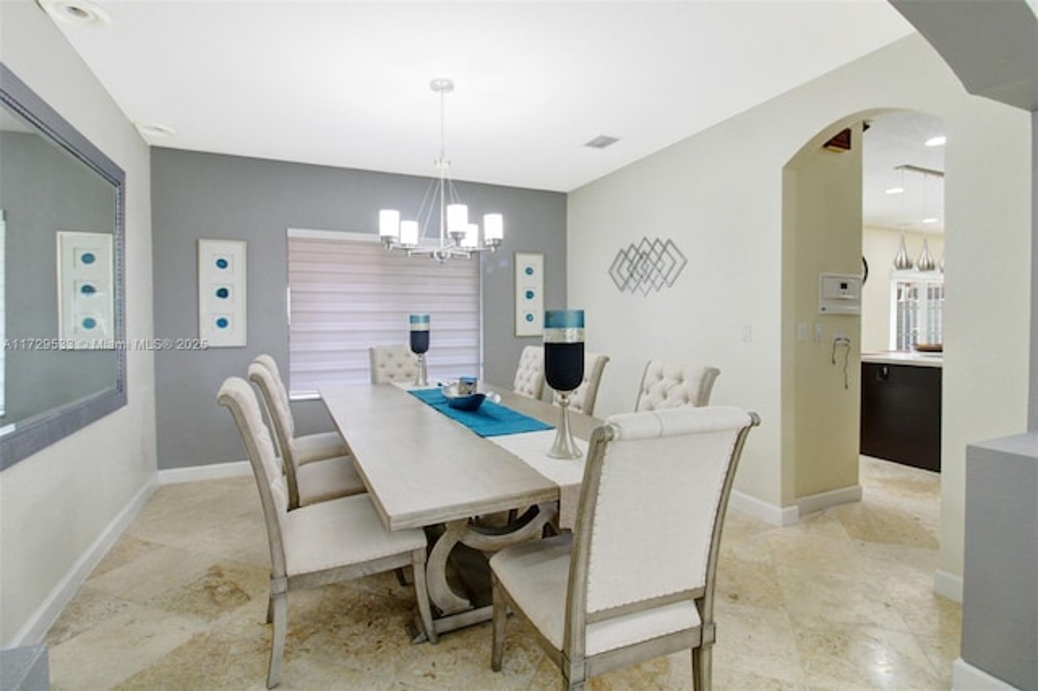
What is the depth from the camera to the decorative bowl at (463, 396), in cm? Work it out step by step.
Edges: (441, 393), (486, 397)
True size across the line of sight ≈ 24.1 cm
Size in the image = √((486 − 441)² + (397 − 393)²) = 45 px
Focal length ≈ 510 px
Depth = focal length × true size ÷ size in the image = 510 × 24.1 ÷ 45 = 273.1 cm
